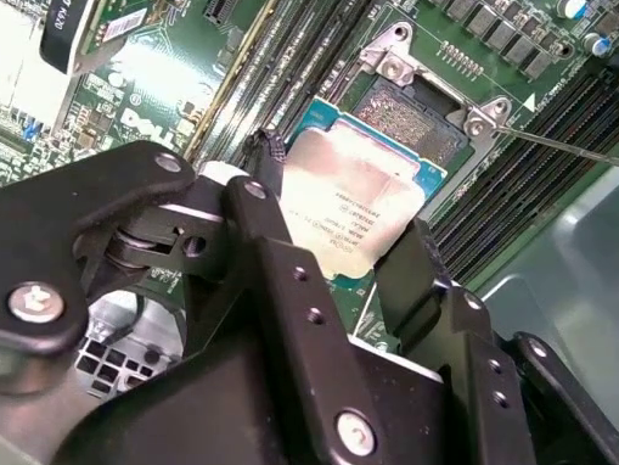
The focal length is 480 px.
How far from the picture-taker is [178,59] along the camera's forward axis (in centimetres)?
20.9

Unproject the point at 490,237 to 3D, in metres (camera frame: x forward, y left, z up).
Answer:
(0.249, -0.093, -0.003)

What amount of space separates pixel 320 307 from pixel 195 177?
0.159 feet

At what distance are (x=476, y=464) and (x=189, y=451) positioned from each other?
42 millimetres

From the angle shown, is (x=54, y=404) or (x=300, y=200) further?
(x=300, y=200)

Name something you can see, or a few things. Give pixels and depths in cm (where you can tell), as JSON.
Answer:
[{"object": "cpu", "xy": [359, 197], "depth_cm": 14.7}, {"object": "black socket", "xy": [418, 107], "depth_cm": 21.3}, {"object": "thin lever wire", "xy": [560, 145]}]

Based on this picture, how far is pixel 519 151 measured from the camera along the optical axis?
0.732ft

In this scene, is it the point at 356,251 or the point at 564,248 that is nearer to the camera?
the point at 356,251

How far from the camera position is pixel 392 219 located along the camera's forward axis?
151mm

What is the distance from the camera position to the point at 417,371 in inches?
3.72

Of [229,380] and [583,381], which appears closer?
[229,380]

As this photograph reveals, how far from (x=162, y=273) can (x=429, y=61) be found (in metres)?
0.178

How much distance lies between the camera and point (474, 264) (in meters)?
0.258

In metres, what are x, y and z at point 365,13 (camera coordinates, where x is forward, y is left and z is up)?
(0.193, -0.022, 0.087)

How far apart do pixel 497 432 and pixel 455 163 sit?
6.63 inches

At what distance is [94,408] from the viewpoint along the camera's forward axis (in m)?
0.064

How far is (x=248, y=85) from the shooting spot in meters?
0.211

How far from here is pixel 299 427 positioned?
2.47 inches
